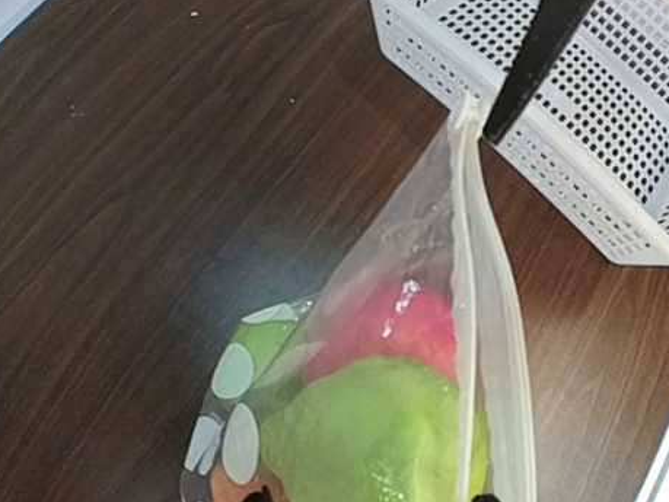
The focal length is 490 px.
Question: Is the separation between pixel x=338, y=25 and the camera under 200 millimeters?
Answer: no

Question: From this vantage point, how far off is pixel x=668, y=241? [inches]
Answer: 9.9 inches

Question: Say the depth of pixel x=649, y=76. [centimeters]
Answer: 40.2 centimeters

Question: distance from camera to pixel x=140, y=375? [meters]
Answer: 0.306 meters

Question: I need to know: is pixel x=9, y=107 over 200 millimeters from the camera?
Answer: yes

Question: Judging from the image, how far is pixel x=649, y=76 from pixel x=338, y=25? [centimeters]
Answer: 31.2 centimeters

